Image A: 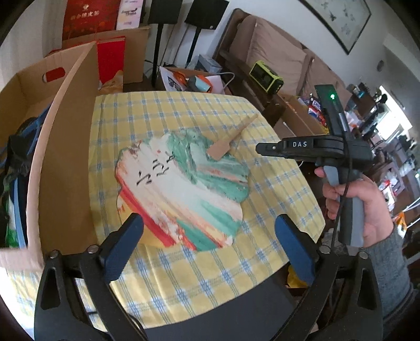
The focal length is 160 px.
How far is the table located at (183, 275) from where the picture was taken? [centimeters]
roughly 15.1 centimetres
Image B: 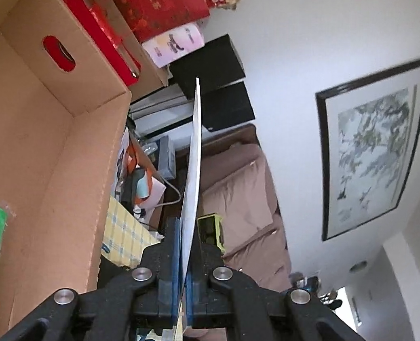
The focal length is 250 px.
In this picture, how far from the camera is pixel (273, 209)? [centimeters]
roughly 152.4 centimetres
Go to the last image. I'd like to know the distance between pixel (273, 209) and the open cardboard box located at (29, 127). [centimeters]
roughly 145.0 centimetres
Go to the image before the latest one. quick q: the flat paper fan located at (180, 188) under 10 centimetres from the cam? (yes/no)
no
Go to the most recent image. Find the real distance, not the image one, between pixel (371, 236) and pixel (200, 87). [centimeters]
roughly 281.1 centimetres
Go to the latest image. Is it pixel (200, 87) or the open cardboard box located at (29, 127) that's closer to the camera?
the open cardboard box located at (29, 127)
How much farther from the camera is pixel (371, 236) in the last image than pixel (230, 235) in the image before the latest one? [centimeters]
227.0 centimetres
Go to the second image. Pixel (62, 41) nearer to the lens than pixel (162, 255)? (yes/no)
no
